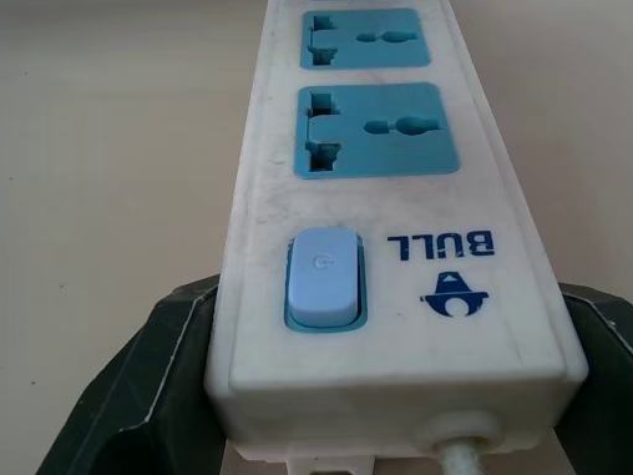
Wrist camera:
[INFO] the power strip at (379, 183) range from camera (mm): 88
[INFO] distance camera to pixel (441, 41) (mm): 121
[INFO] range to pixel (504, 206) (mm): 82
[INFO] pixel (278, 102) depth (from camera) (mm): 108
